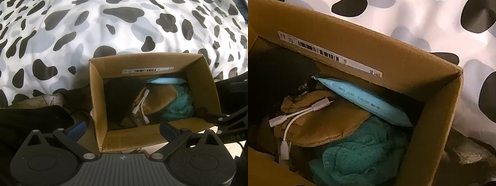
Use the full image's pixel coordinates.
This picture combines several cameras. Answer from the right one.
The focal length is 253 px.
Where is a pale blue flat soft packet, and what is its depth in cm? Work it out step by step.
Position in the image: (362, 98)
Edge pixels: (326, 78), (411, 125)
Span in pixels = sqrt((411 - 326)^2 + (125 - 78)^2) = 97 px
True span ≈ 10.6 cm
Distance = focal length * true span / span in pixels = 253 * 10.6 / 97 = 27.6 cm
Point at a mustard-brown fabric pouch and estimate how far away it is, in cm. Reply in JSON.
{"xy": [329, 122], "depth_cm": 26.2}
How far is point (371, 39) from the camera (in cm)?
20.1
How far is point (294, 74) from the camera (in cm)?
27.6
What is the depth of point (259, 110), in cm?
28.3
